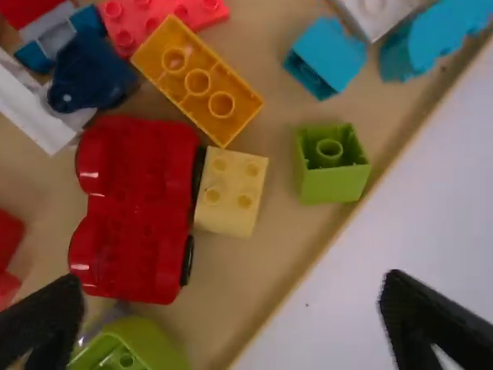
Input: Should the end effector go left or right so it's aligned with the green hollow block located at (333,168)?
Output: Going by the photo, right.
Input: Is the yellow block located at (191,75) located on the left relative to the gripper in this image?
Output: Yes
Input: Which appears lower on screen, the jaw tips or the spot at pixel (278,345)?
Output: The spot at pixel (278,345) is lower in the photo.
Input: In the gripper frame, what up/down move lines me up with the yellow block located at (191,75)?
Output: Move 4.4 centimetres up.
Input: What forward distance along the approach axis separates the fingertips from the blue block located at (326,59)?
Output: That'd be 9.6 centimetres.
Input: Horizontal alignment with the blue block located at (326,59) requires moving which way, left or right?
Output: Going by the photo, right.
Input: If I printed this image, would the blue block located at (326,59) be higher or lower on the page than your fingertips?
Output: In the image, the blue block located at (326,59) appears higher than the fingertips.
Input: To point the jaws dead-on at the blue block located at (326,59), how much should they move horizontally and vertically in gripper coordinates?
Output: You'd move 4.6 centimetres right and 5.2 centimetres up.
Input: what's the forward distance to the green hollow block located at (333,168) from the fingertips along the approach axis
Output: Roughly 7.4 centimetres.
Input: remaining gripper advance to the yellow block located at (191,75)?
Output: Estimated 9.9 centimetres.
